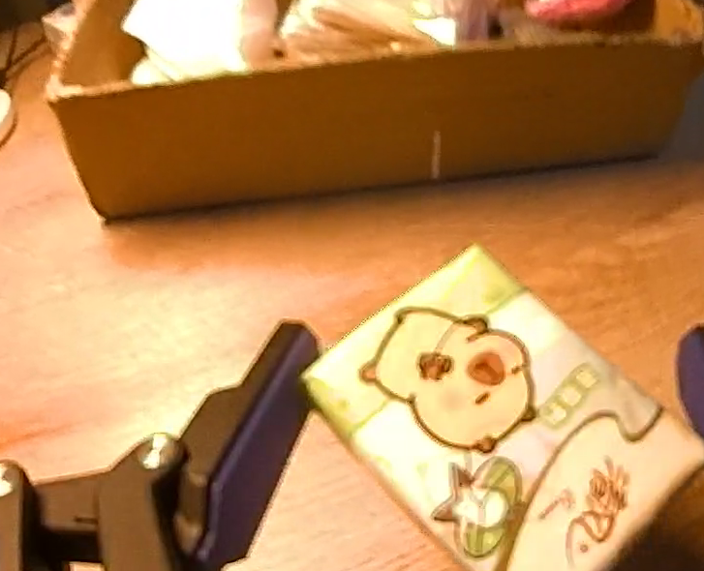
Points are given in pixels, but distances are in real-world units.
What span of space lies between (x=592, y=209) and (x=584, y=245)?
2.1cm

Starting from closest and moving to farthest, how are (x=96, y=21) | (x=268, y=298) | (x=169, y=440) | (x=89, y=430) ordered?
(x=169, y=440) → (x=89, y=430) → (x=268, y=298) → (x=96, y=21)

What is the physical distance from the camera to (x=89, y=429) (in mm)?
183

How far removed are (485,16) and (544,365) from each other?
8.14 inches

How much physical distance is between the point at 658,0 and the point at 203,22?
8.21 inches

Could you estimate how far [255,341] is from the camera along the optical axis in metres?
0.202

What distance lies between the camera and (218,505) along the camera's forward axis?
8.1cm

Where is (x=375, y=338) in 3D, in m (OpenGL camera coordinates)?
(0.004, -0.010, -0.110)

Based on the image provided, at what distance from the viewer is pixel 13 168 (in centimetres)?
27.0

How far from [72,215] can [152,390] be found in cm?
10.2

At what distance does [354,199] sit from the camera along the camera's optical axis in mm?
240

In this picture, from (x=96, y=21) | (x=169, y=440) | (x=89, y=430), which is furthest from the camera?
(x=96, y=21)

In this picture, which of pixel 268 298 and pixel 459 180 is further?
pixel 459 180

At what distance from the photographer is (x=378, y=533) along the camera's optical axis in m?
0.158

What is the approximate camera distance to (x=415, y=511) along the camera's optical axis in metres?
0.094

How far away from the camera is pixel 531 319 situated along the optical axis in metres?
0.107

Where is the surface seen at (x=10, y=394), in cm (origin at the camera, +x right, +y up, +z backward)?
(-12.8, -4.5, -19.1)

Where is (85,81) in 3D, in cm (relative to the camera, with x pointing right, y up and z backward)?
(-11.7, 7.8, -22.3)

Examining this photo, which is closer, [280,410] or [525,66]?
[280,410]

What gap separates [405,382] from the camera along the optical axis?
104mm

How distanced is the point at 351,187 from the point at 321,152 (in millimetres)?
25

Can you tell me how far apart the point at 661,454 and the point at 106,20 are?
0.278 metres

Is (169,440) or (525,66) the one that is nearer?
(169,440)
